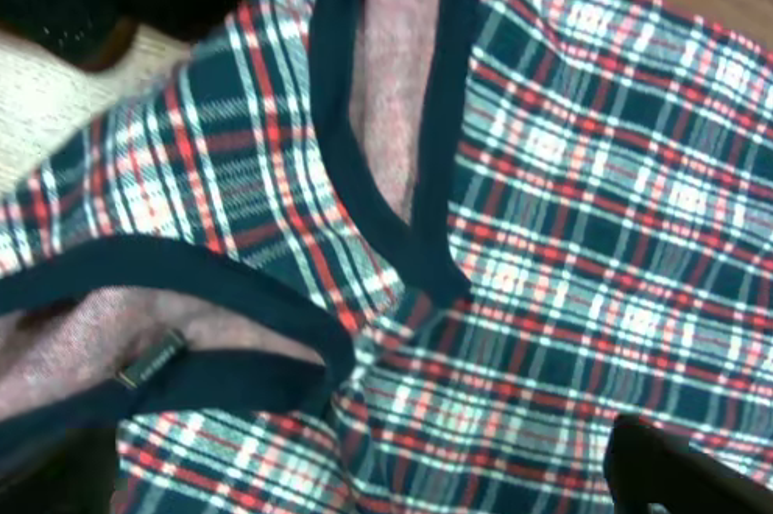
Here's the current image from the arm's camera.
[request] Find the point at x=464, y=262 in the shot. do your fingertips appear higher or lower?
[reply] lower
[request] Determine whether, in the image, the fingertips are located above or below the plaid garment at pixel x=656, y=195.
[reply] below
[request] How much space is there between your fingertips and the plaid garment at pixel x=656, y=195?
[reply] 25.1 centimetres
